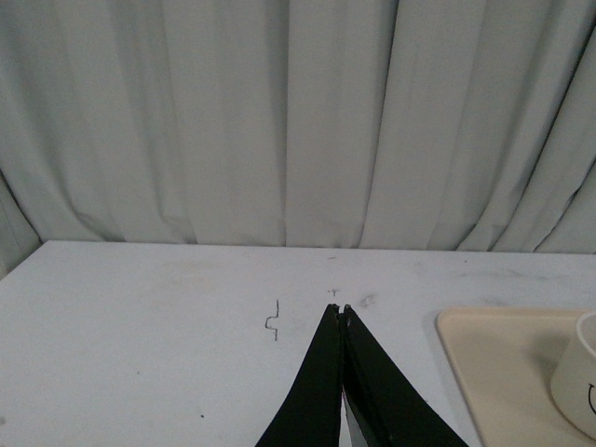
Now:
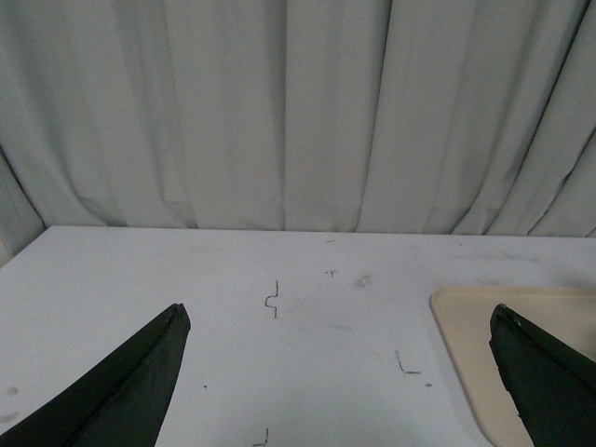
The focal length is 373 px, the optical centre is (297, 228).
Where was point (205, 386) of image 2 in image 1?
[202, 416]
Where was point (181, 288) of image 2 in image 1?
[178, 307]
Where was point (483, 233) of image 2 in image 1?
[489, 249]
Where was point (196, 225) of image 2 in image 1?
[196, 241]
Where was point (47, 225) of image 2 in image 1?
[43, 240]
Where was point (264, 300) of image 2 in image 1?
[264, 321]
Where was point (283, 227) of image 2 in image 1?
[284, 243]
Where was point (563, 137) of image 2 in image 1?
[572, 153]
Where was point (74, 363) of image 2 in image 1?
[65, 390]
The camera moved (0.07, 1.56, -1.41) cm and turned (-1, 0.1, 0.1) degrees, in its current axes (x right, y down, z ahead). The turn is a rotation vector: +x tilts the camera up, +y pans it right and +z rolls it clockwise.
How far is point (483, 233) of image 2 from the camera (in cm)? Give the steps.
Same point in image 1: (489, 249)
Lens distortion: small
Corrected for the turn = (489, 249) rotated by (1, -0.1, -0.1) degrees = (488, 242)
Parallax in y = 242 - 233 = 9 px, too small to triangulate
Depth by eye: about 62.4 cm
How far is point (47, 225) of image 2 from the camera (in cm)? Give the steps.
Same point in image 1: (43, 240)
Lens distortion: small
Corrected for the turn = (43, 240) rotated by (1, -0.1, -0.1) degrees = (42, 234)
Parallax in y = 234 - 225 = 9 px, too small to triangulate
Depth by eye: about 63.0 cm
